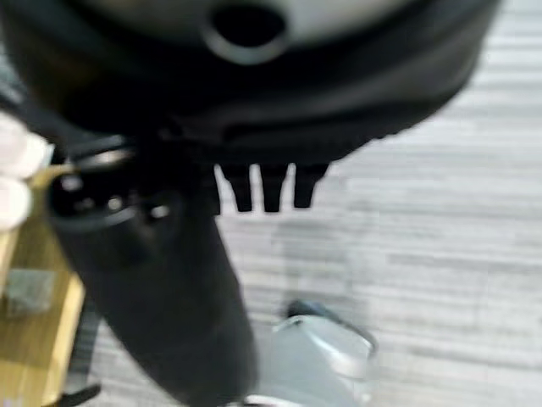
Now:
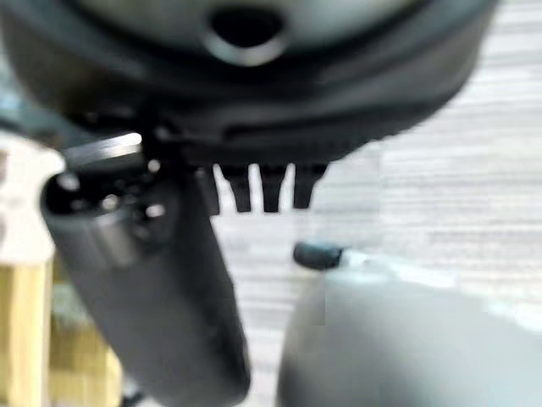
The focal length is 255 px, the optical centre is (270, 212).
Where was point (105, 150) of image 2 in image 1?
moved
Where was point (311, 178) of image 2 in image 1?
on the gripper
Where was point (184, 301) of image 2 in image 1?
on the gripper
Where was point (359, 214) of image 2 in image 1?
[325, 233]
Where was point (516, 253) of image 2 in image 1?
[464, 278]
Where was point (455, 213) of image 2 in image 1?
[410, 238]
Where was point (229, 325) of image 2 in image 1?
on the gripper
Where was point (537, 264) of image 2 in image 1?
[484, 290]
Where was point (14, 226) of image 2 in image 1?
out of view
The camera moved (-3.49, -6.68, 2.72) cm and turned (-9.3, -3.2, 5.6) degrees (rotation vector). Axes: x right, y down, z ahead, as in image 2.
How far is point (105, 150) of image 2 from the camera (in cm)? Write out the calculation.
In image 1: it moved, so can't triangulate
Estimated depth ≈ 5.1 cm
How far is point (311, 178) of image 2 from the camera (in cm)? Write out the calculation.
In image 1: it moves with the camera, so can't triangulate
Estimated depth ≈ 11.6 cm
